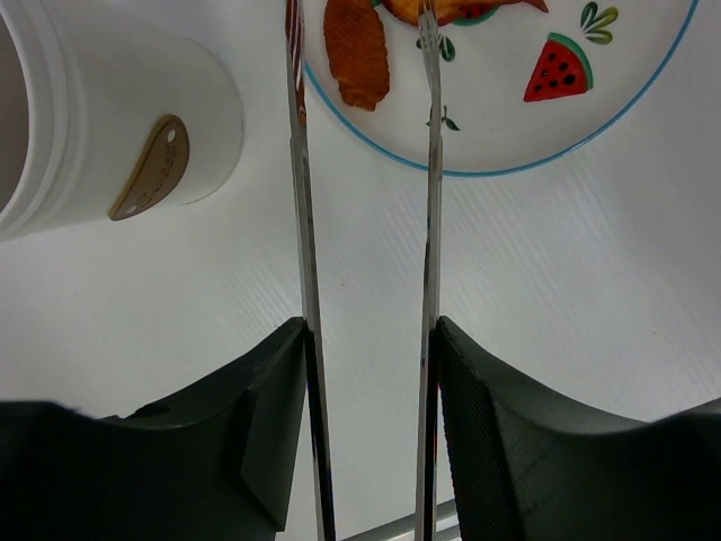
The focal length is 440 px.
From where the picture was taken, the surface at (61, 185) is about 152 mm away.
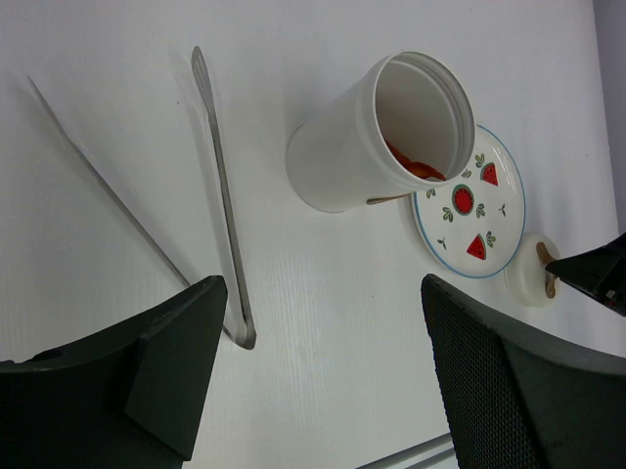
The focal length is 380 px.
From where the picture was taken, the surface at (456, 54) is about 529 mm away.
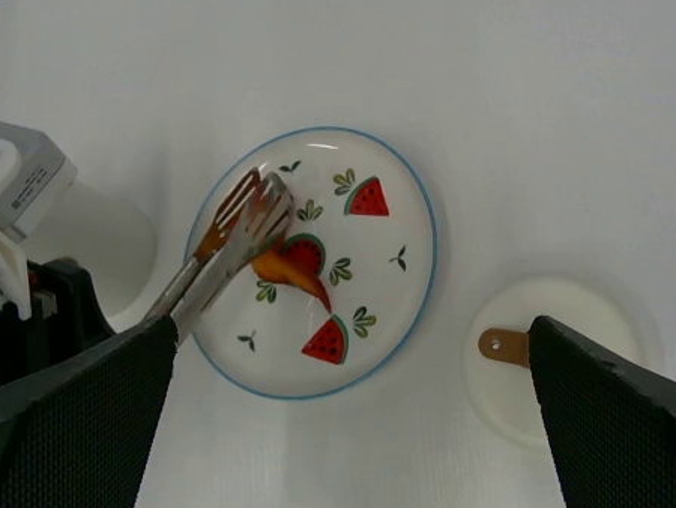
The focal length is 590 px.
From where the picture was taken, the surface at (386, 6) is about 486 mm away.
